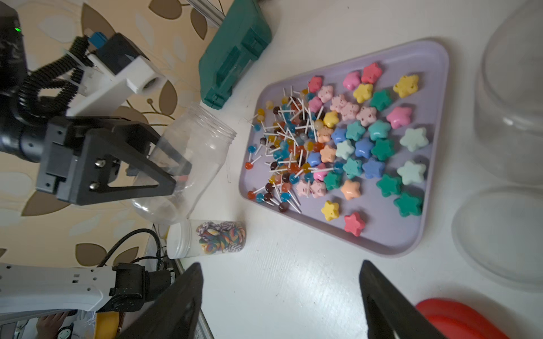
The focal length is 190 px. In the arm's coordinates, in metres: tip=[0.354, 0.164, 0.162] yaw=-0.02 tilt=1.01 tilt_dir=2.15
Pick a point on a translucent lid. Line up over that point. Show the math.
Translucent lid: pixel (498, 220)
Where the gripper would land: (370, 253)
Offset right in the picture ≈ 0.097 m
Offset up in the picture ≈ 0.028 m
Picture right, in the arm's axes = (cos(yaw), sin(yaw)) = (cos(-0.02), sin(-0.02)) = (1.000, -0.020)
Picture up, in the arm's axes = (-sin(yaw), cos(yaw)) = (0.020, 1.000)
Move = offset right × picture right + offset up × picture up = 0.097 × (1.000, -0.020) + 0.028 × (0.020, 1.000) = (0.098, 0.026) m
New position = tip + move = (0.354, 0.164) + (0.098, 0.026) = (0.452, 0.190) m
Distance to move = √(0.098² + 0.026²) = 0.101 m
Lined up before the move (within 0.02 m)? 0.101 ≥ 0.02, so no
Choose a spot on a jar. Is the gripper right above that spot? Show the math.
Jar: pixel (200, 138)
Where the gripper would land: (370, 253)
Offset right in the picture ≈ -0.135 m
Offset up in the picture ≈ 0.118 m
Picture right, in the arm's axes = (cos(yaw), sin(yaw)) = (cos(-0.02), sin(-0.02)) = (1.000, -0.020)
Picture up, in the arm's axes = (-sin(yaw), cos(yaw)) = (0.020, 1.000)
Move = offset right × picture right + offset up × picture up = -0.135 × (1.000, -0.020) + 0.118 × (0.020, 1.000) = (-0.133, 0.121) m
New position = tip + move = (0.354, 0.164) + (-0.133, 0.121) = (0.221, 0.285) m
Distance to move = √((-0.133)² + 0.121²) = 0.180 m
Lined up (within 0.02 m)? 0.180 ≥ 0.02, so no
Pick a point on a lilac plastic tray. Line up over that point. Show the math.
Lilac plastic tray: pixel (391, 236)
Where the gripper would land: (370, 253)
Offset right in the picture ≈ 0.019 m
Offset up in the picture ≈ 0.016 m
Picture right, in the arm's axes = (cos(yaw), sin(yaw)) = (cos(-0.02), sin(-0.02)) = (1.000, -0.020)
Picture up, in the arm's axes = (-sin(yaw), cos(yaw)) = (0.020, 1.000)
Move = offset right × picture right + offset up × picture up = 0.019 × (1.000, -0.020) + 0.016 × (0.020, 1.000) = (0.019, 0.016) m
New position = tip + move = (0.354, 0.164) + (0.019, 0.016) = (0.373, 0.180) m
Distance to move = √(0.019² + 0.016²) = 0.025 m
Lined up before the move (within 0.02 m)? 0.025 ≥ 0.02, so no
